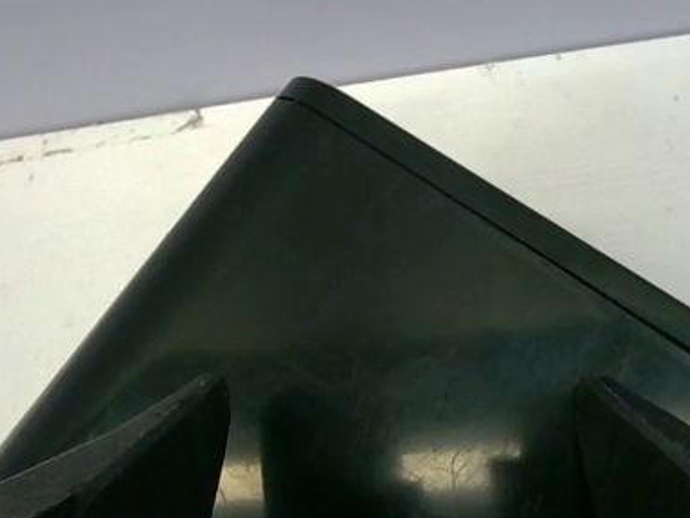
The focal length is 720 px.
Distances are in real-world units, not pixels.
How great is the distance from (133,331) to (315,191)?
5.6 centimetres

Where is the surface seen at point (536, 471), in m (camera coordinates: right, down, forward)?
(0.039, 0.043, 0.141)

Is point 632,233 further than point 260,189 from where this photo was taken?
Yes

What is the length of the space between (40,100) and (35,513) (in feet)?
1.255

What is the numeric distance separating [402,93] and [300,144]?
0.721ft

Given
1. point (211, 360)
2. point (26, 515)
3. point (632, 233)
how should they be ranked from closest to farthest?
point (26, 515)
point (211, 360)
point (632, 233)

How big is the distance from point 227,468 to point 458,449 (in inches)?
1.99

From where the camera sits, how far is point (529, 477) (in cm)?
14.1

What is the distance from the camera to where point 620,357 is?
14.8 cm

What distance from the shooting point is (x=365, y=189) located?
175 mm

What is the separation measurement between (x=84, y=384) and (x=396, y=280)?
7.9 centimetres

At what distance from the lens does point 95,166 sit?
0.427m

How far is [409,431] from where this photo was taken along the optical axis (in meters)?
0.150

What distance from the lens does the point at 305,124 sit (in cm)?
18.5

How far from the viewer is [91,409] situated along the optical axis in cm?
17.2

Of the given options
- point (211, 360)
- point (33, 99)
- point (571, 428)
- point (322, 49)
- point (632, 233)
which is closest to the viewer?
point (571, 428)

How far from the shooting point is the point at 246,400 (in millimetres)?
163

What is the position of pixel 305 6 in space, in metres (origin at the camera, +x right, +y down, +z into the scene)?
(-0.018, -0.121, 0.351)

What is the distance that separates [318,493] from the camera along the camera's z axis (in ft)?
0.492

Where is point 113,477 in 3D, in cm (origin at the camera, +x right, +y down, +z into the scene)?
(-3.0, 2.8, 9.5)

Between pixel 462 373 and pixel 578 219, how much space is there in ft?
0.714

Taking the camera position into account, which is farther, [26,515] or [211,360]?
[211,360]

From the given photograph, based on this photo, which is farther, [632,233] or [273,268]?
[632,233]
